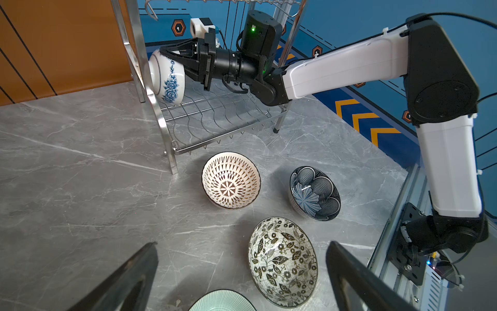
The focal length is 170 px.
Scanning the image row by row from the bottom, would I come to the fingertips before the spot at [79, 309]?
No.
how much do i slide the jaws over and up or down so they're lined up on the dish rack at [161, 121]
The offset is 0.133 m left and 0.002 m up.
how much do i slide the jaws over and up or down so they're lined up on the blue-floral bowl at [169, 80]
The offset is 0.145 m left and 0.051 m up.
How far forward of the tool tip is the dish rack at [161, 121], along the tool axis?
I'd say 0.213 m.
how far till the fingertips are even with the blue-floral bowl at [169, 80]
The blue-floral bowl at [169, 80] is 0.306 m ahead.
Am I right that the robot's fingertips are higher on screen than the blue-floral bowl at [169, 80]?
No.
